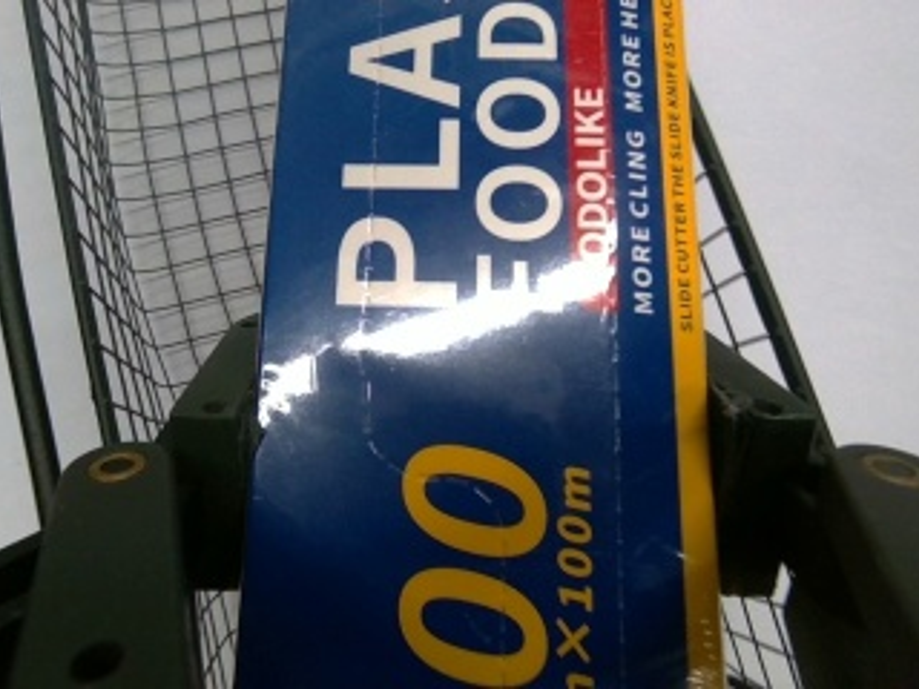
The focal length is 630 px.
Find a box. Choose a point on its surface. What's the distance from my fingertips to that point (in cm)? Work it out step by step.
Where the fingertips would meet: at (452, 355), depth ≈ 11.2 cm
Box: at (478, 546), depth ≈ 7.1 cm
Forward = object depth - fingertip depth = 7.1 - 11.2 = -4.1 cm
Right of the fingertips ≈ -0.1 cm
Down from the fingertips ≈ 2.1 cm
Total distance = √(forward² + right² + down²) = √((-4.1)² + (-0.1)² + 2.1²) = 4.6 cm
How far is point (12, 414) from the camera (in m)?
0.203
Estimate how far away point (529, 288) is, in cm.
7.7
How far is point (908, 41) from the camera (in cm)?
25.5
